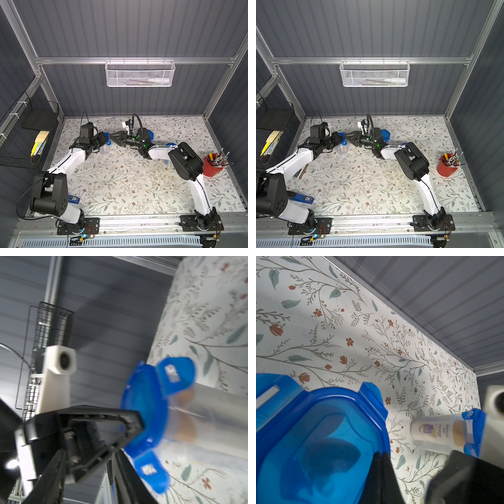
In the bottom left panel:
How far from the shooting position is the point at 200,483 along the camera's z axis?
0.240 meters

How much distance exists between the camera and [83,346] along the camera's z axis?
503 millimetres

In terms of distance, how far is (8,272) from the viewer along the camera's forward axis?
1.281ft

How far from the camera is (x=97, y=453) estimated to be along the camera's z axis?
0.403ft

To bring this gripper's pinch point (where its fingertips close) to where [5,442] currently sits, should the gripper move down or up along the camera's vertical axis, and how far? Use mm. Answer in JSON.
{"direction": "down", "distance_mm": 20}

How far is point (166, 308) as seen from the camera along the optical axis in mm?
464

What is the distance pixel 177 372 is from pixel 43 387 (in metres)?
0.129

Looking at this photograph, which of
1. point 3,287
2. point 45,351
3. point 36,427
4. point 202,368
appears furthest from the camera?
point 3,287

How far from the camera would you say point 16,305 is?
0.414 metres

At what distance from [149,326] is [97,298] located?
0.690 feet

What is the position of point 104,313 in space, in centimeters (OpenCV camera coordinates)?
(-7.4, -22.6, 49.6)

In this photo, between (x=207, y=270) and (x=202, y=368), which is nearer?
(x=202, y=368)

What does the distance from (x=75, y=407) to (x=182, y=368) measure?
0.099 metres

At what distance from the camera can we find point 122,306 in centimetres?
50.7

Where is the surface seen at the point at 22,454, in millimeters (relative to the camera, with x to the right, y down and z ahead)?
(-85, 59, 102)

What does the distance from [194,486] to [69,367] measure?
0.830 ft

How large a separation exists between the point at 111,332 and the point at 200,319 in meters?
0.285

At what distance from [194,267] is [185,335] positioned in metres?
0.166

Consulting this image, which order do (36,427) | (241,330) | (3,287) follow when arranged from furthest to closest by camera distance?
(3,287) > (241,330) > (36,427)

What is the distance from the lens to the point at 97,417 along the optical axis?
0.415ft

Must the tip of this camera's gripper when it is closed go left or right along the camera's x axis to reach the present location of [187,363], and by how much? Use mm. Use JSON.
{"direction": "right", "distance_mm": 67}

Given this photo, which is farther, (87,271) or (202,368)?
(87,271)

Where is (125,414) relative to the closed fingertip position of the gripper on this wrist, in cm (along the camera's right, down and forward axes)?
(2.2, -2.3, 2.5)

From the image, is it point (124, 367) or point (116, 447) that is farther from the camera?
point (124, 367)

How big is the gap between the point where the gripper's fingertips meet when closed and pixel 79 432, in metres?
0.041

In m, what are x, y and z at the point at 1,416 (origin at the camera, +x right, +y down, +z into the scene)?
(-0.152, 0.044, 0.144)

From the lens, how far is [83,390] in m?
0.541
